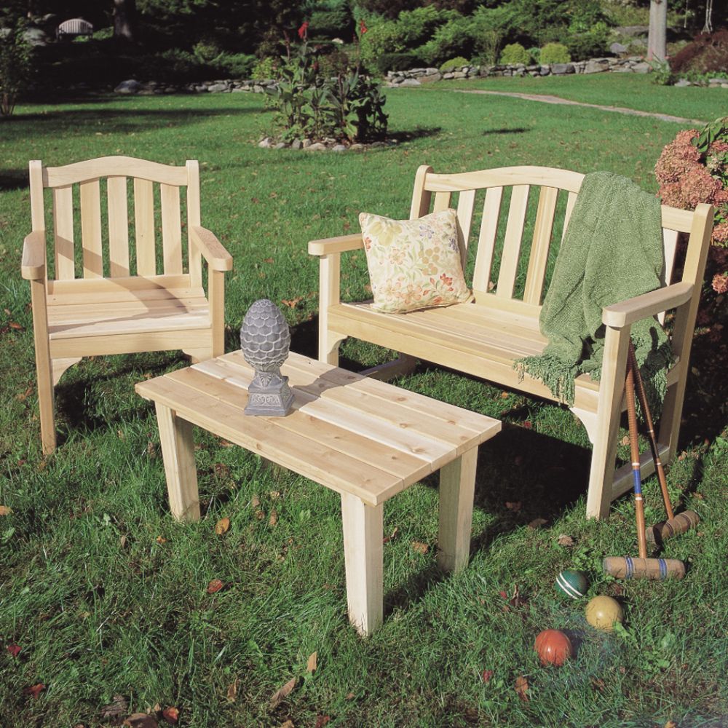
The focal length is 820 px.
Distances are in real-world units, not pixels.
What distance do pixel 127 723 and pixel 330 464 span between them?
85 centimetres

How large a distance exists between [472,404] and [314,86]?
8498mm

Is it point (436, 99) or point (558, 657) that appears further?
point (436, 99)

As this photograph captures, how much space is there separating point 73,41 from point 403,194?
2362 cm

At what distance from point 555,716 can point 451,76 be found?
2329cm

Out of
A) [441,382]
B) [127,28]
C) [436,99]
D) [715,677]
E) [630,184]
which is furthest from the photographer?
[127,28]

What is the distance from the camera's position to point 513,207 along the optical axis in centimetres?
383

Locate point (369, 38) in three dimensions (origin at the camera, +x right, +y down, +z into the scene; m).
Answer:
(0.17, -10.06, 25.27)

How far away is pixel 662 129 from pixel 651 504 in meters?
11.0

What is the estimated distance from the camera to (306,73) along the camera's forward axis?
10.9m

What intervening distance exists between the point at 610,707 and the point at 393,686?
0.58 metres

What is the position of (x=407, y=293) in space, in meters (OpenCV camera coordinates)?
(0.20, -0.33, 3.77)

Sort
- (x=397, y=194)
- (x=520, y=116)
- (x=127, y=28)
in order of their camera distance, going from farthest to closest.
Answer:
(x=127, y=28)
(x=520, y=116)
(x=397, y=194)

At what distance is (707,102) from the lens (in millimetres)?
16281

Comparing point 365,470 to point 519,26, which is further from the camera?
point 519,26

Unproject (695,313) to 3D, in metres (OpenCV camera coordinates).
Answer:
(1.33, -0.20, 3.29)

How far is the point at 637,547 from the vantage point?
2.88 meters

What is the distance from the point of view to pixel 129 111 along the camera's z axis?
53.0 ft

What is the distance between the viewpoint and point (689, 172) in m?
3.79

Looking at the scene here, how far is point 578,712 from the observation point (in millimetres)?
2125

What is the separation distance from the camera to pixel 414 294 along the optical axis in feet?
12.4

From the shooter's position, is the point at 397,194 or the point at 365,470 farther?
the point at 397,194

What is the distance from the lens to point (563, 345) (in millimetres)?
3221
